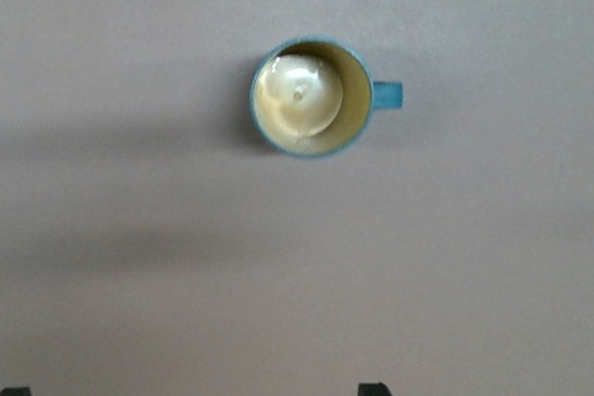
> Which way, left or right, should a helper shove the cup, as seen by the camera, so the gap between it and the gripper grows?
Right.
> Swinging the camera to the left, is the handle lost from view earlier or later than the middle of the current shot?
Earlier.
> From the camera's view, is it false that the cup is to the left of the gripper?
Yes.
